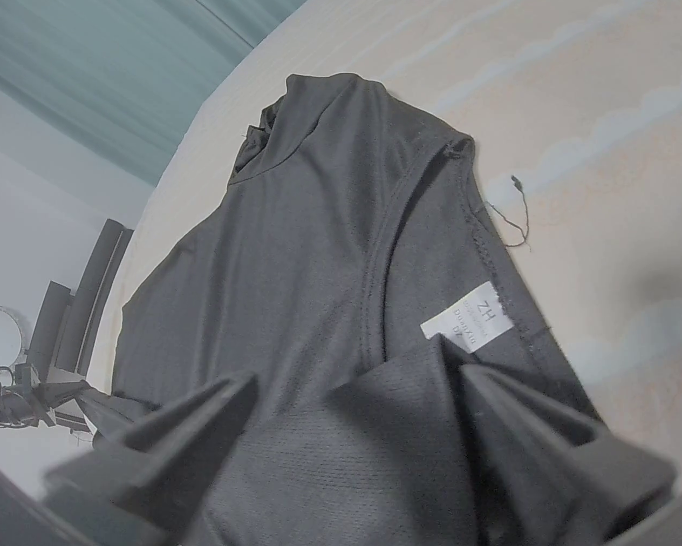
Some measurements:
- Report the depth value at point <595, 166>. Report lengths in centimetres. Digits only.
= 8.1
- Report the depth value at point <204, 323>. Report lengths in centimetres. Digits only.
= 22.0
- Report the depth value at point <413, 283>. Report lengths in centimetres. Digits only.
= 12.0
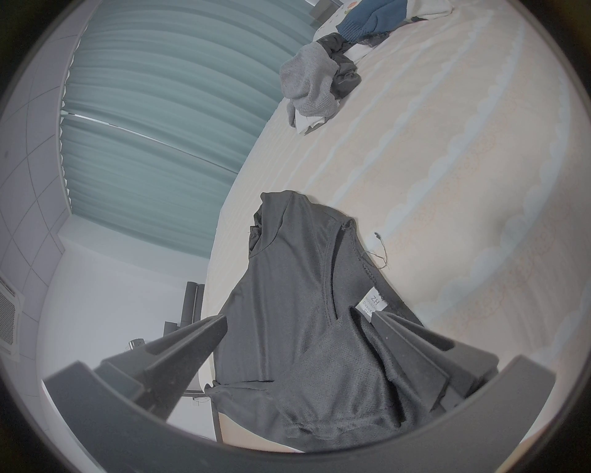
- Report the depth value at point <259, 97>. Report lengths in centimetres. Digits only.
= 105.7
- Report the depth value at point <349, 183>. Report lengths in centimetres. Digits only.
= 18.4
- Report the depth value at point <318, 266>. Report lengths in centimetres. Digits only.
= 18.1
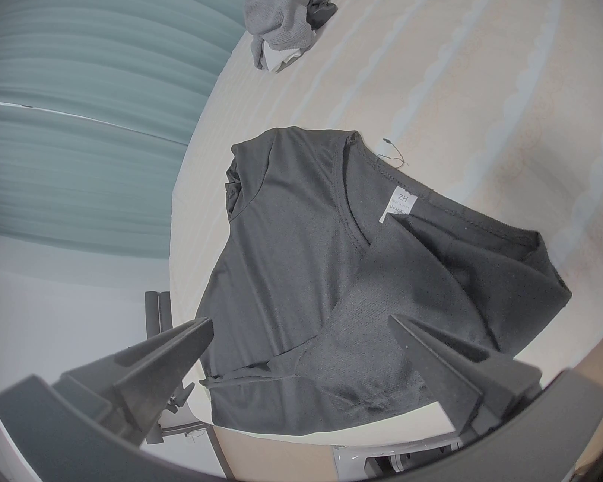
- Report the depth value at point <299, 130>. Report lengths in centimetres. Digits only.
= 21.3
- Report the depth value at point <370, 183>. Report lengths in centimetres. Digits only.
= 15.9
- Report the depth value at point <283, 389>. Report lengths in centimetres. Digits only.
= 20.3
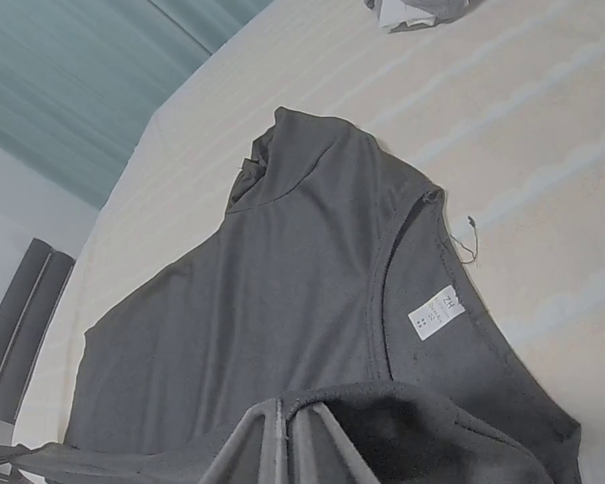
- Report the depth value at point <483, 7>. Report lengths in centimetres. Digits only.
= 30.0
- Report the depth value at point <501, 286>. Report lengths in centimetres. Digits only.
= 18.3
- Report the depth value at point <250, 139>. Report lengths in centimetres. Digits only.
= 51.5
